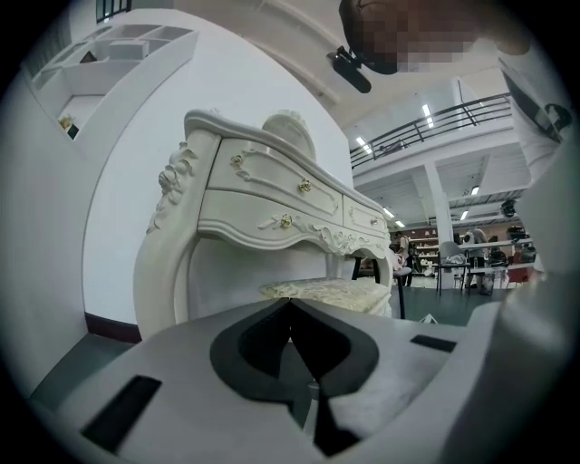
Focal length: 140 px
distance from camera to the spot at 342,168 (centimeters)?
about 126.7cm
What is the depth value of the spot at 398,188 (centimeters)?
about 310.4cm
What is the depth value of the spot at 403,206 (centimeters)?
about 409.5cm
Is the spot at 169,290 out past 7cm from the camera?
yes
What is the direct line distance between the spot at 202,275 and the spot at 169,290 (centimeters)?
about 39.2cm
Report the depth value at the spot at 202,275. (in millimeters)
about 494mm
